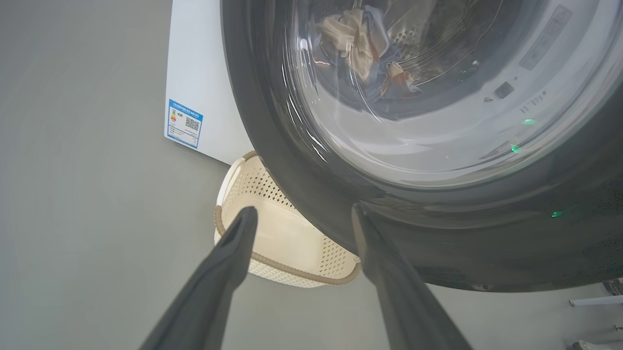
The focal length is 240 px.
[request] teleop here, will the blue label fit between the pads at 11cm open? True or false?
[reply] True.
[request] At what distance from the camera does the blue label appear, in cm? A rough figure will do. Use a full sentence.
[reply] The distance between the lens and the blue label is 48cm.
